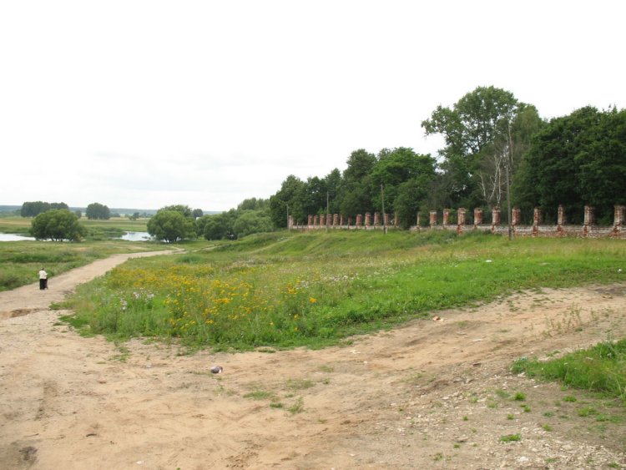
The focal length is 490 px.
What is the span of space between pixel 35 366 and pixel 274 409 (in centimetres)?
649

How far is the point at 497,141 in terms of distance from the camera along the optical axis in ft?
178

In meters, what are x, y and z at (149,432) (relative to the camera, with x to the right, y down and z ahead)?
(-2.41, 2.92, 7.20)

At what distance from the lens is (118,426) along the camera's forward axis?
7.47 metres

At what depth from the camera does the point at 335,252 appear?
154ft

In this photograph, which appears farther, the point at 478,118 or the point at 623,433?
the point at 478,118

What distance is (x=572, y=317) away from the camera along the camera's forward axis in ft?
37.6

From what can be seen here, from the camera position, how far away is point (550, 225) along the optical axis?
111 ft

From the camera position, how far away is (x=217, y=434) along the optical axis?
704cm

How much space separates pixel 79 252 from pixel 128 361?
58933 millimetres

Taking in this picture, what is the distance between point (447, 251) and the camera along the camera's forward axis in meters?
29.0

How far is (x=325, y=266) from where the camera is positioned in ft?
85.0

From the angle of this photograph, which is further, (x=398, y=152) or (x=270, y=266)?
(x=398, y=152)

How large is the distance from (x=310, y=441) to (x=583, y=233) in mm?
30595

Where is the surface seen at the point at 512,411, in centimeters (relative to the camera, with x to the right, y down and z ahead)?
(276, 244, 672)

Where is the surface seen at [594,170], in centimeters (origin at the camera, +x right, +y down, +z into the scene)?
(1822, -416, 3145)

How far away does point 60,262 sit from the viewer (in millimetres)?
51969

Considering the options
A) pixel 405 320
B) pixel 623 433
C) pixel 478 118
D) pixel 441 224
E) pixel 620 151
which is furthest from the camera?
pixel 478 118

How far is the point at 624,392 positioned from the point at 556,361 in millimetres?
1564

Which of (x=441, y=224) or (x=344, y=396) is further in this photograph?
(x=441, y=224)

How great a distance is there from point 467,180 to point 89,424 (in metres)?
55.8

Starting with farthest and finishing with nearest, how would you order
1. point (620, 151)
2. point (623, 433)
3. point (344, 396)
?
point (620, 151) > point (344, 396) > point (623, 433)

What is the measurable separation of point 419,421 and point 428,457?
3.77 feet
